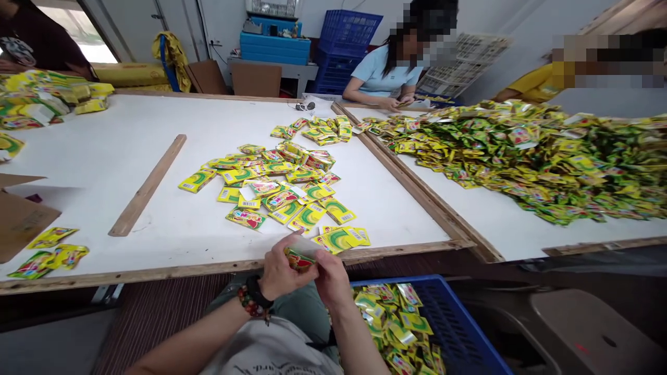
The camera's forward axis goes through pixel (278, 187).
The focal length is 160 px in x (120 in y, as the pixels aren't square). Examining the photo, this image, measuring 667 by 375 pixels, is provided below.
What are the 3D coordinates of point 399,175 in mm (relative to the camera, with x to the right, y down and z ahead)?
(450, -58, 604)

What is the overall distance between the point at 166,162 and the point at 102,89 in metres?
0.606

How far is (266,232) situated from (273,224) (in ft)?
0.102

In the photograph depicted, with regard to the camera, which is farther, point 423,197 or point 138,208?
point 423,197

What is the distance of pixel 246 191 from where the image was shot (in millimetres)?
438

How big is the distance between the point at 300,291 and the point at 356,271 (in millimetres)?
716

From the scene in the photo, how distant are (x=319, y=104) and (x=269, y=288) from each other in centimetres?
121.6

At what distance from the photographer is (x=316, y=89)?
2297 millimetres

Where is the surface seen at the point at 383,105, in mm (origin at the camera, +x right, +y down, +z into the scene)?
(667, -680, 1023)

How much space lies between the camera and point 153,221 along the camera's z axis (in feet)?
1.342

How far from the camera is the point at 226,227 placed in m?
0.409

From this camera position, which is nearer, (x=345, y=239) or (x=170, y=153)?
(x=345, y=239)

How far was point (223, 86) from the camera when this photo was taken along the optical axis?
2175 mm

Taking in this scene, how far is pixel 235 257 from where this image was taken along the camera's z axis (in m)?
0.359

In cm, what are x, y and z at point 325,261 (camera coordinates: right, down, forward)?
(7.4, 15.1, 25.2)

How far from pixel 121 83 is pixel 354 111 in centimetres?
189.6

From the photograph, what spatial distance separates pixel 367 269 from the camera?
1.000 meters

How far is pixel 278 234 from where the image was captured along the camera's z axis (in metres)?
0.400

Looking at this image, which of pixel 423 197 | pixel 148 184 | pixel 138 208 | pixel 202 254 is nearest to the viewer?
pixel 202 254

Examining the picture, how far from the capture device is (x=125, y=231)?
0.366 m

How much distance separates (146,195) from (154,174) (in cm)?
9.8

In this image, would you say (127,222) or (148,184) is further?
(148,184)

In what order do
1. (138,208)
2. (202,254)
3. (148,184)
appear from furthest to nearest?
(148,184) → (138,208) → (202,254)
